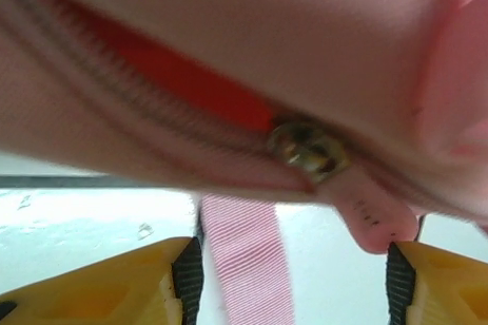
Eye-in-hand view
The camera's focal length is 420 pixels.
Query: The woven strap located at (253, 274) is where the zipper slider located at (309, 147) needs to go. Does it have to move closer to the camera or farther from the camera?
(1) farther
(2) closer
Result: 1
Query: Can you tell if your hand is to the left of the woven strap located at (253, 274)?
(1) No
(2) Yes
Result: 1
Query: To bring the zipper slider located at (309, 147) over to the woven strap located at (253, 274), does the robot need to move it down or up in the image?
(1) up
(2) down
Result: 2
